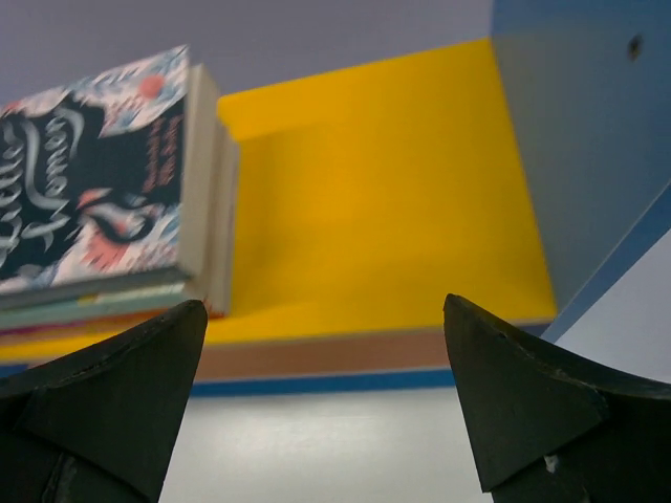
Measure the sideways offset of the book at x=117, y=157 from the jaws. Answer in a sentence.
I'd say 11.3 centimeters to the left.
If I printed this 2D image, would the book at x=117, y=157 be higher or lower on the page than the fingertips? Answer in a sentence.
The book at x=117, y=157 is higher in the 2D image.
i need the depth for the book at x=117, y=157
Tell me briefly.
22.3 centimeters or so.
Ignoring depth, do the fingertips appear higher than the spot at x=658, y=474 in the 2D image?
Yes.
